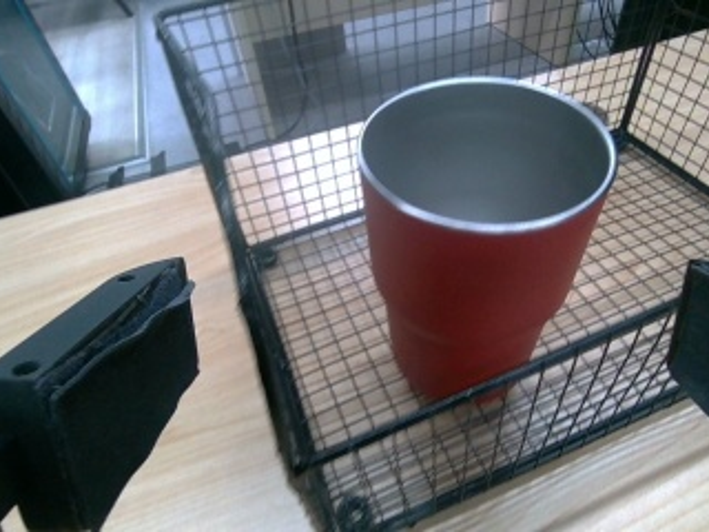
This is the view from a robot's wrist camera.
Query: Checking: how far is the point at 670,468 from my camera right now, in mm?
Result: Looks like 212 mm.
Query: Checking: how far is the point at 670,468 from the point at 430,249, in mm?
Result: It comes to 171 mm.
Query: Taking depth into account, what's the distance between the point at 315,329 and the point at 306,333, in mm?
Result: I get 6 mm.
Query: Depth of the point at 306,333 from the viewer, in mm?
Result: It's about 288 mm away.
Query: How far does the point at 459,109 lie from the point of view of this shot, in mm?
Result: Roughly 195 mm from the viewpoint.
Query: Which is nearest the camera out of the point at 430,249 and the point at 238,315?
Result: The nearer one is the point at 430,249.
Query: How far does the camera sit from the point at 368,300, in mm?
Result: It's roughly 300 mm from the lens.
